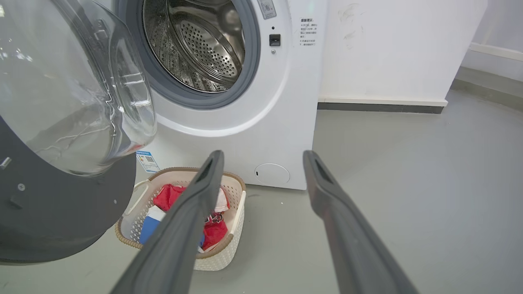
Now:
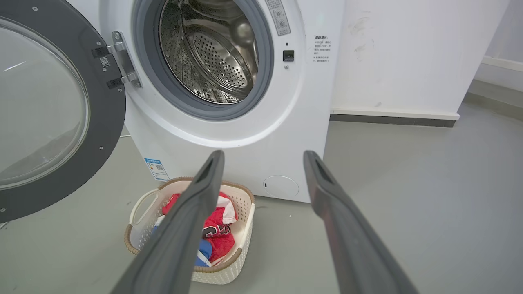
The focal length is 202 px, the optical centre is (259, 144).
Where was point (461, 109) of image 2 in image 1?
[449, 96]
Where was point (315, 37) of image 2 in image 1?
[301, 20]
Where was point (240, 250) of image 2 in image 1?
[231, 235]
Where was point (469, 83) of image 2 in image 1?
[456, 70]
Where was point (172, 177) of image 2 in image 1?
[162, 167]
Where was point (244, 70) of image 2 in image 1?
[233, 58]
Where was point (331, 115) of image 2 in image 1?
[319, 103]
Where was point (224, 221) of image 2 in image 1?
[216, 210]
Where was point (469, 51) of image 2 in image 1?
[456, 37]
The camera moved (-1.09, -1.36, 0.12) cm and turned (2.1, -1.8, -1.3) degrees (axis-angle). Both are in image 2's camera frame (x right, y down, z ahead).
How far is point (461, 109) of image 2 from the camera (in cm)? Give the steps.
Match in image 1: (449, 96)
Lens distortion: too large to triangulate
Estimated depth ≈ 111.5 cm
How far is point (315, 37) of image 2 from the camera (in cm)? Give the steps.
Match in image 1: (301, 20)
Lens distortion: small
With the camera's turn undone = (301, 20) rotated by (-2.1, 1.8, 1.3) degrees = (309, 30)
Parallax in y = 30 - 37 = -7 px, too small to triangulate
Estimated depth ≈ 36.9 cm
